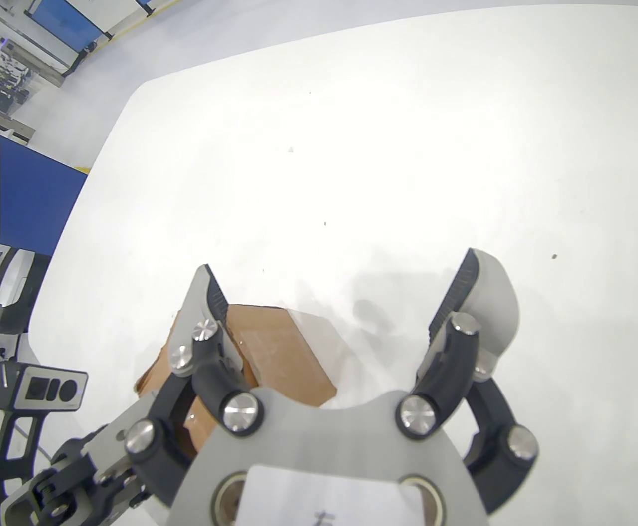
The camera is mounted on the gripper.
> Need the farther of the spot at pixel (560, 391) and the spot at pixel (560, 51) from the camera.
the spot at pixel (560, 51)
> Find the distance between the spot at pixel (566, 306) and the camera.
14.2 cm
> Say the depth of the spot at pixel (182, 179).
33.2 cm
> Of the spot at pixel (73, 187) and the spot at pixel (81, 248), which sits deeper in the scene?
the spot at pixel (73, 187)
> Compute the depth of the spot at pixel (267, 442) in camera coordinates.
5.1 cm
